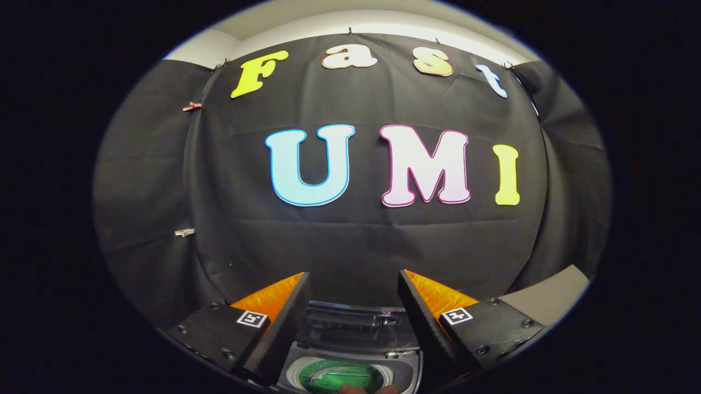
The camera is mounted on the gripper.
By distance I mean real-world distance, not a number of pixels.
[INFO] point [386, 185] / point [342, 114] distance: 13.4 inches
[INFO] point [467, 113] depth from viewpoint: 21.7 inches
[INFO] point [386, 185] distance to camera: 24.0 inches
